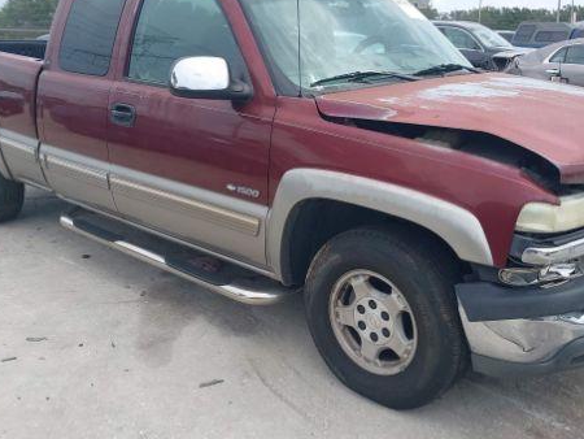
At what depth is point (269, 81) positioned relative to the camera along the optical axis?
333 centimetres

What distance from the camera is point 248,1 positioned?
3539 millimetres

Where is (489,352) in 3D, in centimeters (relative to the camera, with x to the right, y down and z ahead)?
(77, 52, 271)

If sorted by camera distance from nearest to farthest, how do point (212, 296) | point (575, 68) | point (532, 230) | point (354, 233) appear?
point (532, 230)
point (354, 233)
point (212, 296)
point (575, 68)

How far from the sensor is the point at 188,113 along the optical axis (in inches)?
143

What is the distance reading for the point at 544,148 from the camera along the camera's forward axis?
100 inches

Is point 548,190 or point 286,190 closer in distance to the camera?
point 548,190

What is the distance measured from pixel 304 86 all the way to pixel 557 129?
3.93 ft

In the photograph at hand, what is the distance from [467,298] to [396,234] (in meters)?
0.44

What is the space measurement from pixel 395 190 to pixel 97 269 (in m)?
2.82

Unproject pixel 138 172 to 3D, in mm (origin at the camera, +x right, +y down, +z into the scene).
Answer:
(-891, -276, 4059)

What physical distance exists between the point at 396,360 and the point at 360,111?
3.71 ft

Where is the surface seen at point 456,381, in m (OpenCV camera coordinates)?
(0.70, 0.69, 2.99)

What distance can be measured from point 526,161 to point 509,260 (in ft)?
1.29

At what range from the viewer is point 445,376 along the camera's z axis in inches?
115

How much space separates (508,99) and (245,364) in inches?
73.2

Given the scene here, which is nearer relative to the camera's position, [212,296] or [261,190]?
[261,190]

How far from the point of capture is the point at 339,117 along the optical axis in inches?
121

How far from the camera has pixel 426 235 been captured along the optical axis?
2961mm

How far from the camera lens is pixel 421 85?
349 cm

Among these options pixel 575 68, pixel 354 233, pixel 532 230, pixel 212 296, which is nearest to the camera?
pixel 532 230

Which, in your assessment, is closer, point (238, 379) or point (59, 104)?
point (238, 379)

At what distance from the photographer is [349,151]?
2.97 meters
